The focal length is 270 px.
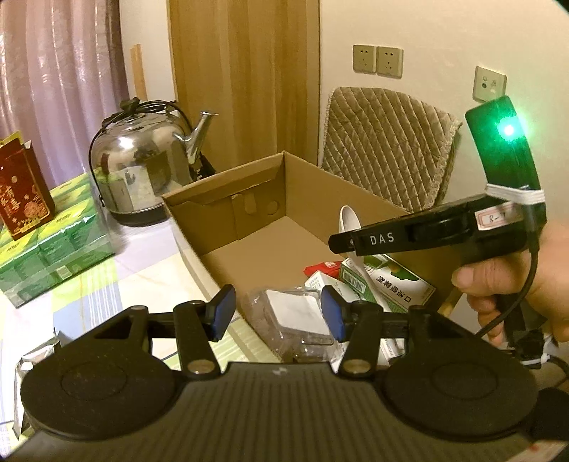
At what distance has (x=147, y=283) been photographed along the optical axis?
37.2cm

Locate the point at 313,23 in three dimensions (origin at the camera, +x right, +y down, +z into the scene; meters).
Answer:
(0.105, -0.654, 0.665)

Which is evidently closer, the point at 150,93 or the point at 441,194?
the point at 441,194

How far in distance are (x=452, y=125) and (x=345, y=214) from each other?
0.464 meters

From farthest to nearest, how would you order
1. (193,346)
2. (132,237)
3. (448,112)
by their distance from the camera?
(448,112) → (132,237) → (193,346)

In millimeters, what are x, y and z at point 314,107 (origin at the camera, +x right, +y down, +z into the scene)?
(119, -415, 851)

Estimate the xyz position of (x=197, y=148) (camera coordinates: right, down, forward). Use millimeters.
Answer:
(-167, -160, 502)

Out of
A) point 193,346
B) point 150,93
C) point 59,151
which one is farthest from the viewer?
point 59,151

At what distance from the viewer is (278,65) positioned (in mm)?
681

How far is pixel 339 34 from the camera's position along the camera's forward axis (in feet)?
2.155

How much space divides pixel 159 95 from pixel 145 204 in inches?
15.46

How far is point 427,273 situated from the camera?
275mm

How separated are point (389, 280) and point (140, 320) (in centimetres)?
27.3

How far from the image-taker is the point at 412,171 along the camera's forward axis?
2.034 ft

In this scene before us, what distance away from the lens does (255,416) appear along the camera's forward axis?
0.145ft

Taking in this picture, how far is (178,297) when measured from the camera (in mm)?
351

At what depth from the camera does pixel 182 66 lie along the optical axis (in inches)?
20.37

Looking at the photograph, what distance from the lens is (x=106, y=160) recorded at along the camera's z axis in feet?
1.368

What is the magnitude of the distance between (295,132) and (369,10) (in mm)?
481

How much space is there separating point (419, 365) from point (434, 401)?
0.043ft

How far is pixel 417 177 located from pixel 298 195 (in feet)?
1.233

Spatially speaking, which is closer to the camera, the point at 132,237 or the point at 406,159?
the point at 132,237
